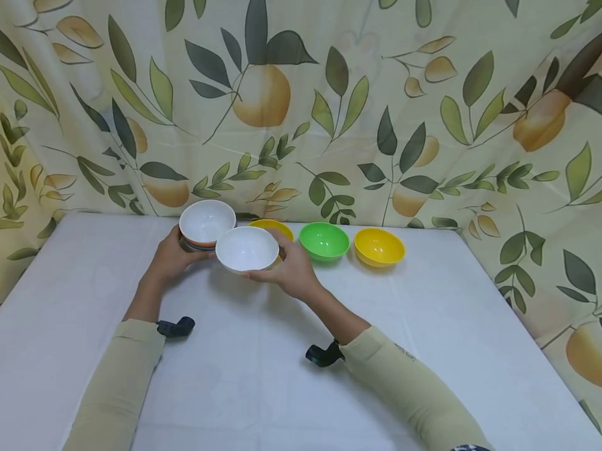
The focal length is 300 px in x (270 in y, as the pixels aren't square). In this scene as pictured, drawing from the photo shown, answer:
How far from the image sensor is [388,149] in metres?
0.633

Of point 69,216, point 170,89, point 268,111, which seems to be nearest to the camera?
point 170,89

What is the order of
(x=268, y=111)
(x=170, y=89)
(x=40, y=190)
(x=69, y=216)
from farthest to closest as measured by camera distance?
1. (x=69, y=216)
2. (x=40, y=190)
3. (x=268, y=111)
4. (x=170, y=89)

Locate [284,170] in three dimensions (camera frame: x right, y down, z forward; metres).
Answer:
(-0.035, -0.125, 0.620)

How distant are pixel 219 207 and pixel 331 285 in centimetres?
29.8

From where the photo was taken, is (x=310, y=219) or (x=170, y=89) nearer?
(x=170, y=89)

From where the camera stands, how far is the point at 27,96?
18.30 inches

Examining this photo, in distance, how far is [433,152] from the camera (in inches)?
25.77

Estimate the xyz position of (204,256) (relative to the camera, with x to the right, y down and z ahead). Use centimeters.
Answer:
(-19.0, 6.9, 57.6)

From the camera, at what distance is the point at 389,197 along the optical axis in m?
0.755

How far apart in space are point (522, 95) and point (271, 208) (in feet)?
1.730

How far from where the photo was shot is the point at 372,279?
0.680 metres

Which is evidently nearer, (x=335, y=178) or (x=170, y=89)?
(x=170, y=89)

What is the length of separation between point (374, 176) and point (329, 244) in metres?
0.196

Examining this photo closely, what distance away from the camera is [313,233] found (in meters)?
0.691

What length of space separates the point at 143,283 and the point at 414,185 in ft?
1.998

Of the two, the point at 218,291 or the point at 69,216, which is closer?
the point at 218,291

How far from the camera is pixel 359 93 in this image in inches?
20.97

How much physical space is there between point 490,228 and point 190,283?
675 millimetres

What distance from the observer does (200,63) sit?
0.438 m

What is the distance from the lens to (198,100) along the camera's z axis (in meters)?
0.480

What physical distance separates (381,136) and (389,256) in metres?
0.289

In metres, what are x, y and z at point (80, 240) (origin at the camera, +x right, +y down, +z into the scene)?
(-0.481, 0.036, 0.604)
